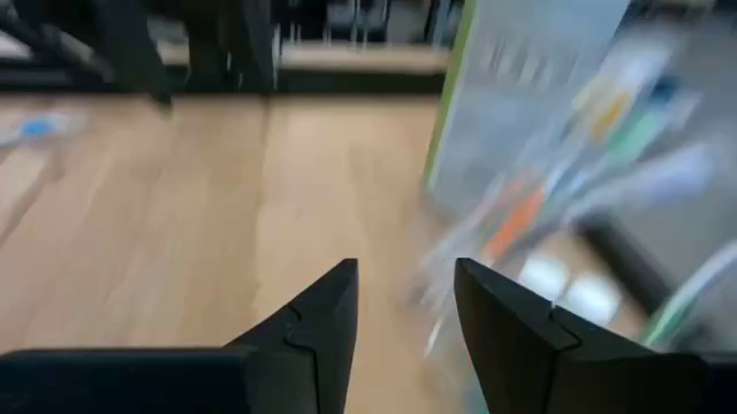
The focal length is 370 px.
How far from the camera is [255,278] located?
293mm

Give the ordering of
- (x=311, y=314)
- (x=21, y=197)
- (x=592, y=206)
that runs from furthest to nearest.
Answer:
1. (x=21, y=197)
2. (x=592, y=206)
3. (x=311, y=314)

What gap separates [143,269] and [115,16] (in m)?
0.212

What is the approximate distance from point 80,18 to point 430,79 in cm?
51.1

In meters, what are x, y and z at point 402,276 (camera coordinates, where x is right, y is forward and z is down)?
(0.027, 0.311, 0.056)

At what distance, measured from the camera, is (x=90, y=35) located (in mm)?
147

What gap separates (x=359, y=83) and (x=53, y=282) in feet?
1.394

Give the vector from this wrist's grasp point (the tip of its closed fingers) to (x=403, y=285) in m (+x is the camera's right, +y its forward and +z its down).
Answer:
(0.016, 0.195, 0.044)

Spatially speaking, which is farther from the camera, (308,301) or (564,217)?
(564,217)

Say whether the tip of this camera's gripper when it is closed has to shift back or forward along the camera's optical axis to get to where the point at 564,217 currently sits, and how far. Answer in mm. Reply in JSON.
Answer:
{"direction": "forward", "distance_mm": 101}

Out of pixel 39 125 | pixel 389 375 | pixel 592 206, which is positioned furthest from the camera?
pixel 39 125

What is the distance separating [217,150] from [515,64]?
1.033 ft

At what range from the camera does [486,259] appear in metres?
0.223

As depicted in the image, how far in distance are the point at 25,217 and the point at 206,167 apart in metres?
0.151

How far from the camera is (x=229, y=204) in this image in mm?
352

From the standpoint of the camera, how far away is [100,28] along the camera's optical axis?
0.433 feet

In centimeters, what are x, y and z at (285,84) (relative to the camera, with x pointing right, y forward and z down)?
(-11.7, 51.1, -17.1)

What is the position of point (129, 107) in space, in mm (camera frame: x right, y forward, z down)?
(-298, 459, -126)

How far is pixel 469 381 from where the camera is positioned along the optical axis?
250mm

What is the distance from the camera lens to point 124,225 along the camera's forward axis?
318 mm

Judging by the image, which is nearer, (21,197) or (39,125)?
(21,197)

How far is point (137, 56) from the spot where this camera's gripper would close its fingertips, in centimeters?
12.1

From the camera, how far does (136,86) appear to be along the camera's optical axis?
0.434 feet

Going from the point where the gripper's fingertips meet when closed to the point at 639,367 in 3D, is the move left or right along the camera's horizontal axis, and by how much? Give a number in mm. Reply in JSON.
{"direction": "right", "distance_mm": 21}

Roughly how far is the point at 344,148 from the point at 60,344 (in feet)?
1.015

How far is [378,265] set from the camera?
317mm

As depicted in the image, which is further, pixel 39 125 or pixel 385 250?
pixel 39 125
